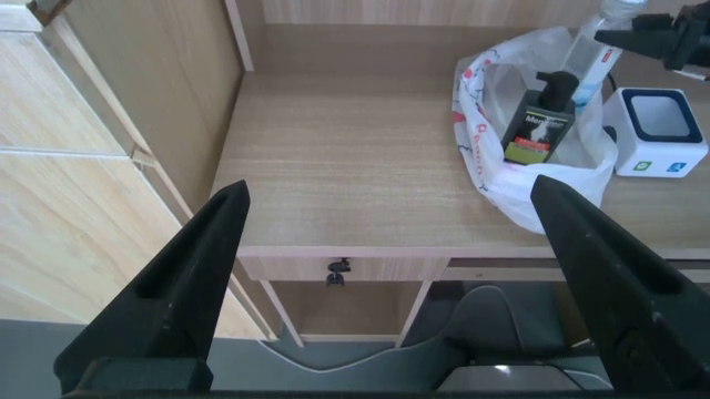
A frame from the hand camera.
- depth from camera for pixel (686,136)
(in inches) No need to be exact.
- 18 inches
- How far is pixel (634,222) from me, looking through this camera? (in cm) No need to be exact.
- 45 centimeters
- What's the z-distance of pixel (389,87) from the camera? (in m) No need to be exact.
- 0.58 meters
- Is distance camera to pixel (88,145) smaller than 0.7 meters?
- yes
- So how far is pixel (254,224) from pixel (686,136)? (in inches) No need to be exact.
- 21 inches
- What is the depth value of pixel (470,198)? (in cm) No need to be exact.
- 46 centimeters
